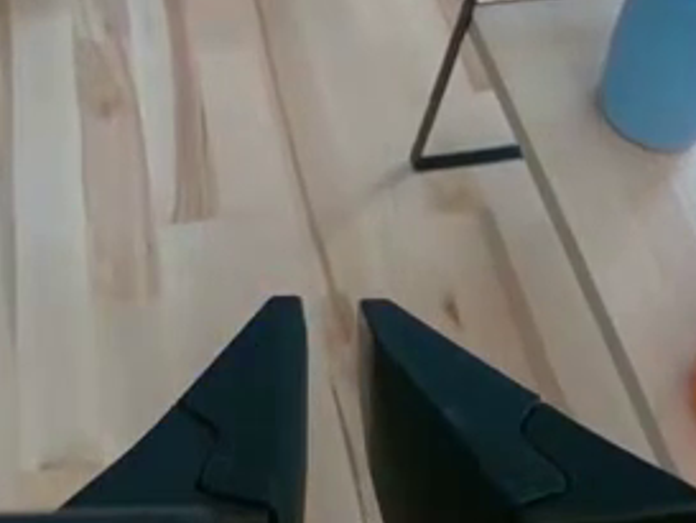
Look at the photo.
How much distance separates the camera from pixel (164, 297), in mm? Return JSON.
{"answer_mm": 501}
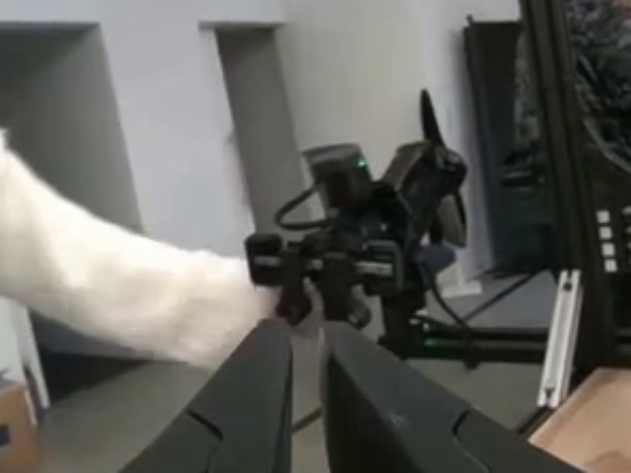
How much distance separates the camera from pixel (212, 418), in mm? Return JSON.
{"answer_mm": 73}
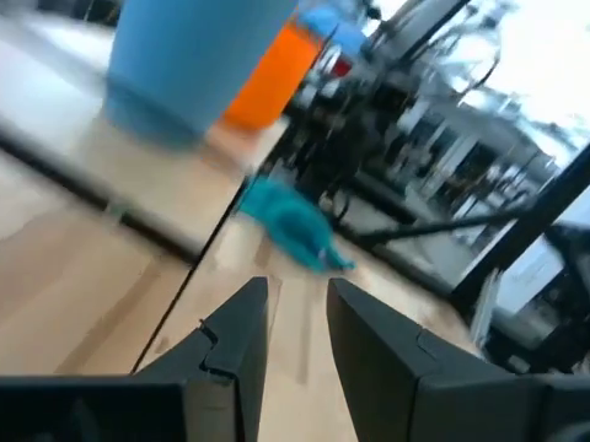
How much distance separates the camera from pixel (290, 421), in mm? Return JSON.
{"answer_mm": 292}
